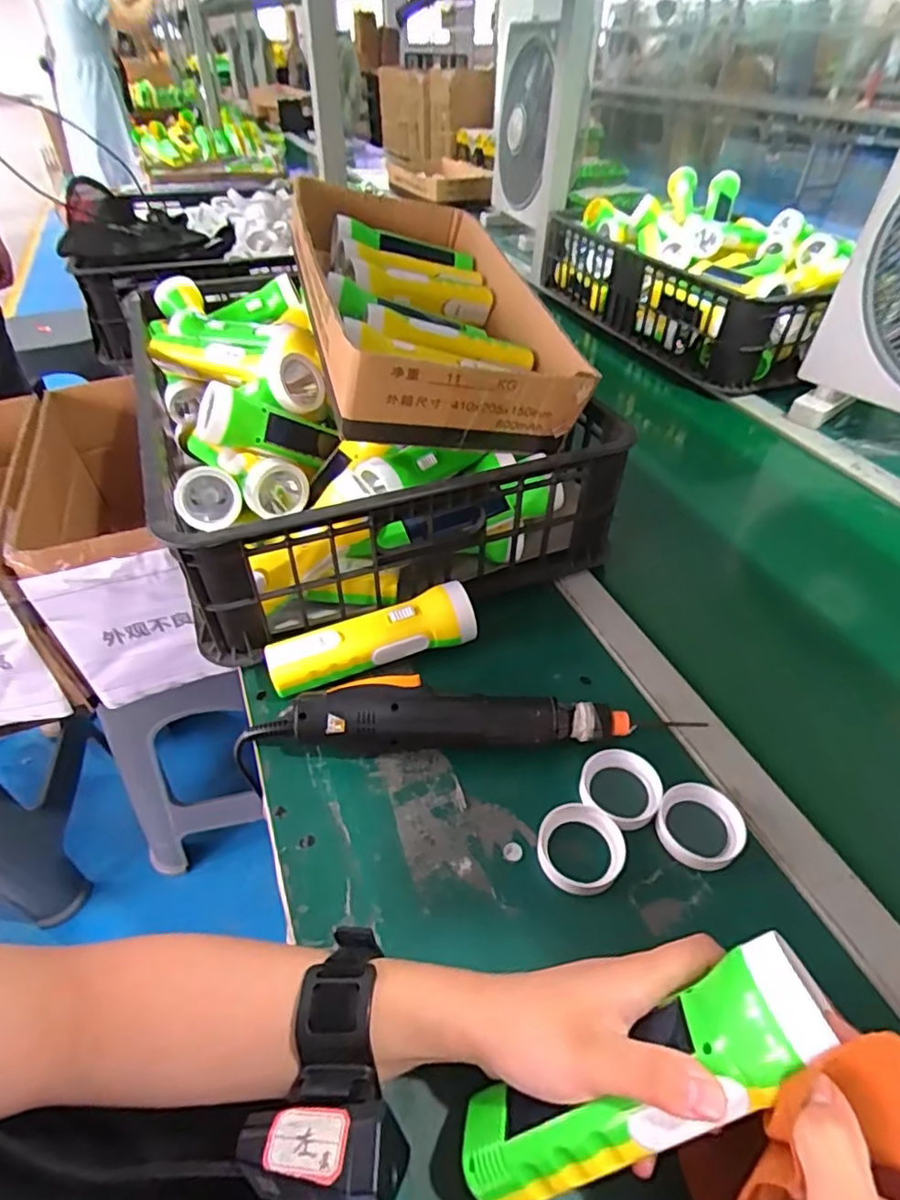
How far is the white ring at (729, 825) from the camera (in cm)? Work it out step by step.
Edge pixels: (655, 827), (747, 827)
Physical size ≈ 6.1 cm
Size in the image = 747 - 655 = 92 px
Focal length ≈ 600 px
Distance from the camera = focal length × physical size / size in the image = 600 × 6.1 / 92 = 39.8 cm
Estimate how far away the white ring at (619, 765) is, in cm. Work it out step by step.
Edge pixels: (585, 762), (657, 811)
Physical size ≈ 6.1 cm
Size in the image = √((657 - 585)² + (811 - 762)²) = 87 px
Distance from the camera = focal length × physical size / size in the image = 600 × 6.1 / 87 = 42.1 cm
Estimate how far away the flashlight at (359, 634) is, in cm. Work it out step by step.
Edge pixels: (268, 675), (473, 606)
Physical size ≈ 17.9 cm
Size in the image = √((473 - 268)² + (675 - 606)²) = 216 px
Distance from the camera = focal length × physical size / size in the image = 600 × 17.9 / 216 = 49.7 cm
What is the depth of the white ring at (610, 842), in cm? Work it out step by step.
Edge pixels: (581, 803), (581, 897)
Physical size ≈ 6.0 cm
Size in the image = 897 - 803 = 94 px
Distance from the camera = focal length × physical size / size in the image = 600 × 6.0 / 94 = 38.3 cm
